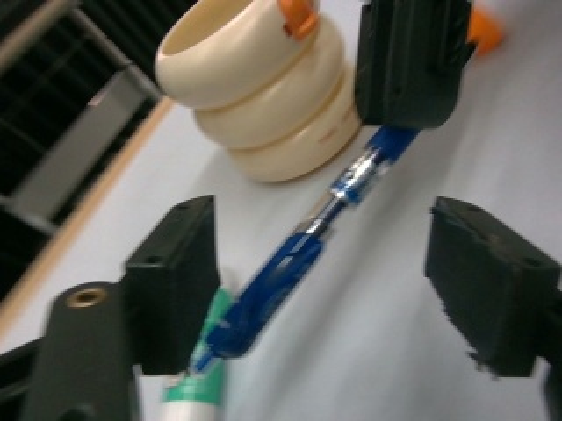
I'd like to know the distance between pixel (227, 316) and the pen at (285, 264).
2.5 centimetres
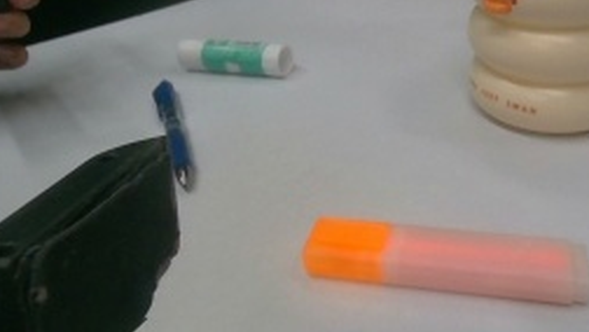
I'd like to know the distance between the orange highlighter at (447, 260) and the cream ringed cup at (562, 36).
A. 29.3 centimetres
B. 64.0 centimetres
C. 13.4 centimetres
C
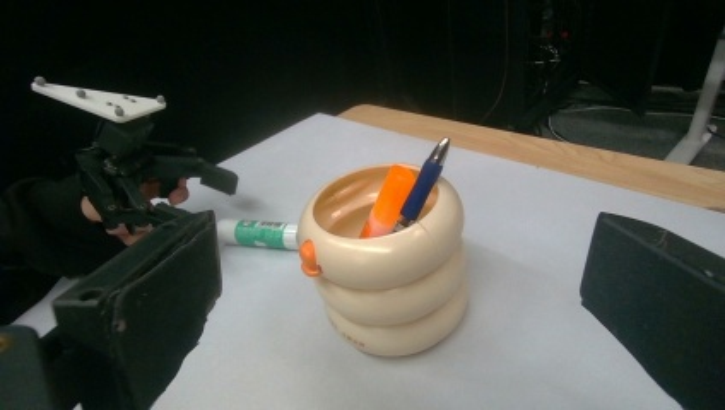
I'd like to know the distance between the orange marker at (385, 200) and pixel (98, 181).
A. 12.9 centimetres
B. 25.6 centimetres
B
